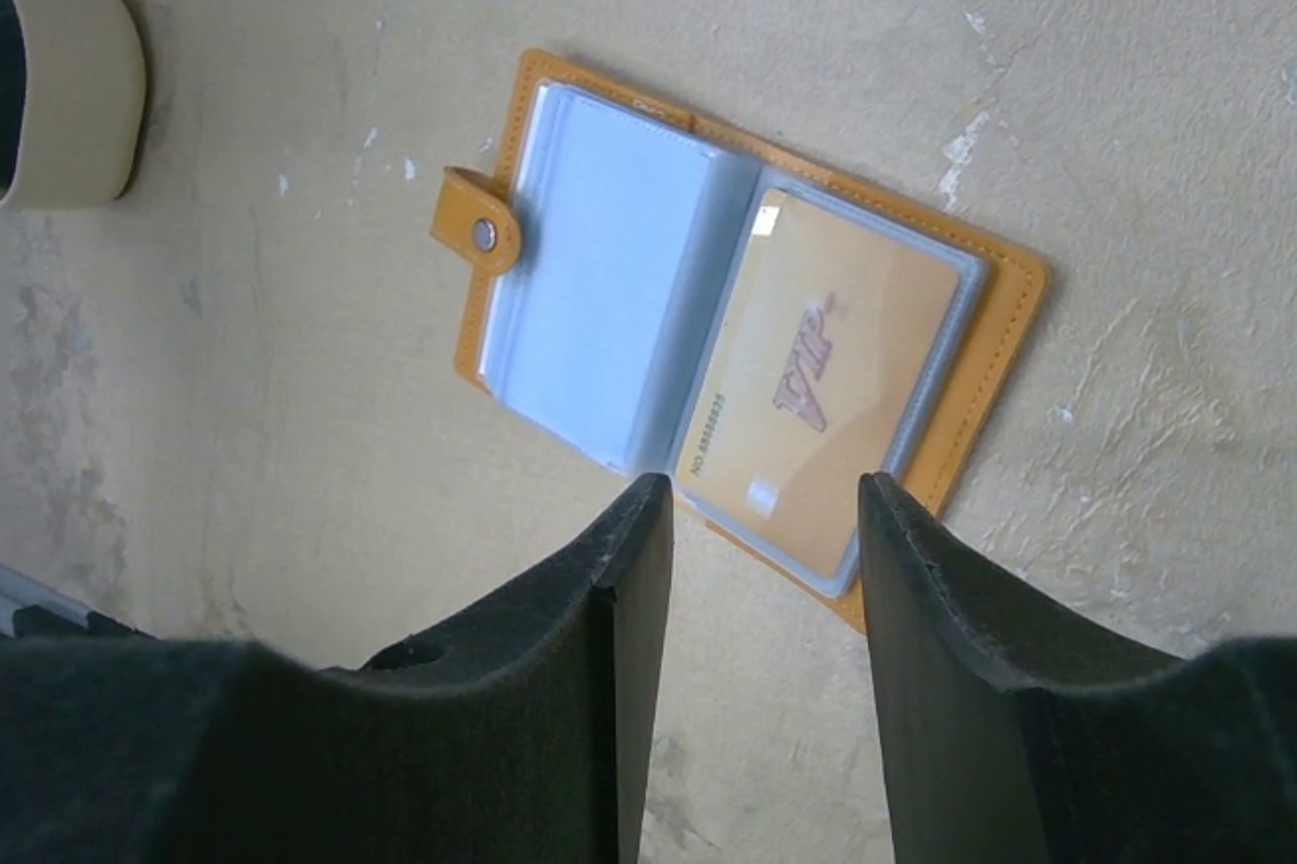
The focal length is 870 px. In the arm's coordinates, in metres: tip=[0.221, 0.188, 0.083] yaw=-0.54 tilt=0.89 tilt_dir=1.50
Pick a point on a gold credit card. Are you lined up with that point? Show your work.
Gold credit card: at (841, 296)
Where the gripper would land if lowered vertically: (900, 435)
Gap right in the image ~ -0.015 m
Gap up in the image ~ 0.032 m
Image right, in the arm's axes = (cos(yaw), sin(yaw)) = (cos(-0.54), sin(-0.54)) = (0.858, -0.514)
Image up, in the arm's axes = (-sin(yaw), cos(yaw)) = (0.514, 0.858)
Move = gap right * image right + gap up * image up = -0.015 * (0.858, -0.514) + 0.032 * (0.514, 0.858) = (0.004, 0.035) m
Goal = tip + move = (0.221, 0.188) + (0.004, 0.035) = (0.225, 0.223) m
Distance to move = sqrt(0.004**2 + 0.035**2) = 0.035 m
Lined up (within 0.02 m)? 0.035 >= 0.02, so no
